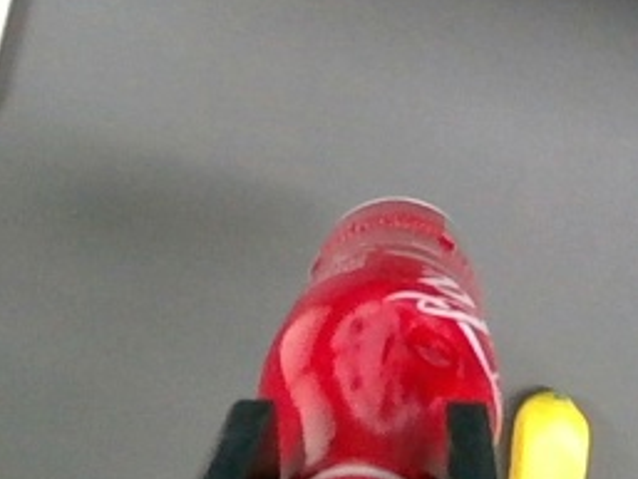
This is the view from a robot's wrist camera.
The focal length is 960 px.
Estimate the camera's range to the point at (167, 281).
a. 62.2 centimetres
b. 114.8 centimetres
a
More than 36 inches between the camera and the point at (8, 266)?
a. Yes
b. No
b
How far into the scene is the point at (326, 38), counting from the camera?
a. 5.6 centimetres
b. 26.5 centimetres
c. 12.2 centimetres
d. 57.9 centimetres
d
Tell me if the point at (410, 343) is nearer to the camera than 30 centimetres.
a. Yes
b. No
a
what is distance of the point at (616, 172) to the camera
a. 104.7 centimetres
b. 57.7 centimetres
b
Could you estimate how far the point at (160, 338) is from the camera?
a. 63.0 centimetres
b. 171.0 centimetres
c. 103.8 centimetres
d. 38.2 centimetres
a
